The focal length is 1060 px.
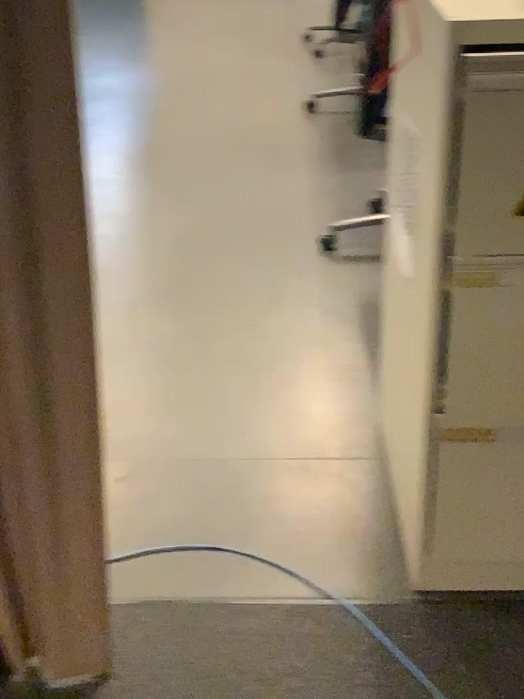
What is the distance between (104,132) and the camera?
4738 mm

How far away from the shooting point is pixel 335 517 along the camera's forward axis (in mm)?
2339

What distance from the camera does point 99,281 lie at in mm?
3364

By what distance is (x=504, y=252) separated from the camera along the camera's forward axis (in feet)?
5.70

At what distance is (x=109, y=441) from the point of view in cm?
258

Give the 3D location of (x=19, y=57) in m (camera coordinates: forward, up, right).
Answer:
(1.41, 0.40, -0.33)

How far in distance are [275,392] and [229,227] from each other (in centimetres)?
113

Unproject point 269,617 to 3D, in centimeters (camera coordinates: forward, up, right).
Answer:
(208, -51, 1)

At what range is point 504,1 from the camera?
1.66 meters

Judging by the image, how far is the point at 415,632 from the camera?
2046 mm

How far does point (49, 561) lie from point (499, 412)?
820 mm

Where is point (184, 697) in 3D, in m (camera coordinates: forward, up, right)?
(1.90, -0.60, -0.14)

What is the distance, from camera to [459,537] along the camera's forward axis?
208cm

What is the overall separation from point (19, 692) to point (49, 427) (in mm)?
522

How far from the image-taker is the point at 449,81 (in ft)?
5.37

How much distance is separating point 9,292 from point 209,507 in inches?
37.1
